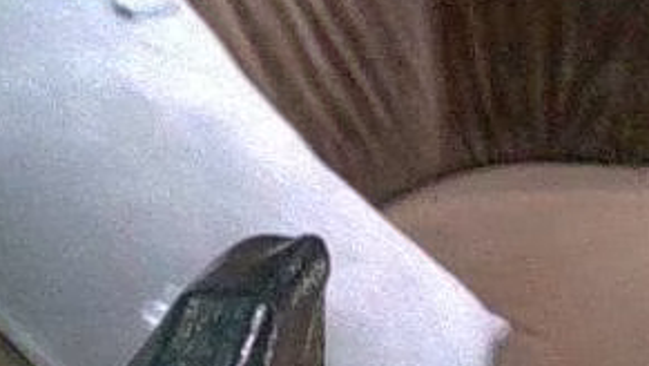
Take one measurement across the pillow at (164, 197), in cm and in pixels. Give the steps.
Physical size ≈ 20.5 cm
Endpoints: (22, 351), (259, 96)
Apparent size = √((259 − 22)² + (351 − 96)²) = 348 px
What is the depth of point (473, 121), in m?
0.857
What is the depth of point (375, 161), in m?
0.818
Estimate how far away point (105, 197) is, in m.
0.468
